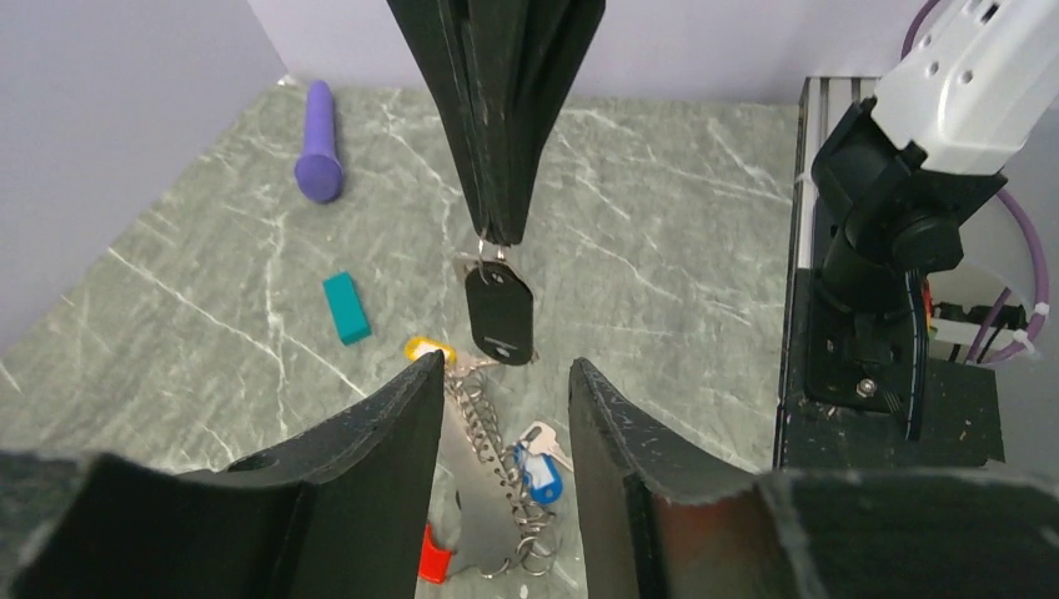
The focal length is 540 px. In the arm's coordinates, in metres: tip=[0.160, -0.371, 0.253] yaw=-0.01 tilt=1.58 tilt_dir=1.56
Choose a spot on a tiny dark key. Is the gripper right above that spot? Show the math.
Tiny dark key: pixel (497, 292)
Where the gripper would land: (581, 575)
Error right in the image ≈ -0.003 m
Error up in the image ≈ 0.024 m
Image right, in the arm's axes = (cos(yaw), sin(yaw)) = (cos(-0.01), sin(-0.01)) = (1.000, -0.010)
Image up, in the arm's axes = (-sin(yaw), cos(yaw)) = (0.010, 1.000)
Move = error right × image right + error up × image up = -0.003 × (1.000, -0.010) + 0.024 × (0.010, 1.000) = (-0.003, 0.024) m
Goal = tip + move = (0.160, -0.371) + (-0.003, 0.024) = (0.157, -0.347) m
Distance to move = √((-0.003)² + 0.024²) = 0.024 m
Lined up (within 0.02 m)? 0.024 ≥ 0.02, so no
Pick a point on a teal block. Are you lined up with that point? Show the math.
Teal block: pixel (340, 290)
Where the gripper would land: (581, 575)
Error right in the image ≈ -0.204 m
Error up in the image ≈ 0.240 m
Image right, in the arm's axes = (cos(yaw), sin(yaw)) = (cos(-0.01), sin(-0.01)) = (1.000, -0.010)
Image up, in the arm's axes = (-sin(yaw), cos(yaw)) = (0.010, 1.000)
Move = error right × image right + error up × image up = -0.204 × (1.000, -0.010) + 0.240 × (0.010, 1.000) = (-0.202, 0.242) m
Goal = tip + move = (0.160, -0.371) + (-0.202, 0.242) = (-0.042, -0.129) m
Distance to move = √((-0.202)² + 0.242²) = 0.315 m
Lined up (within 0.02 m)? 0.315 ≥ 0.02, so no
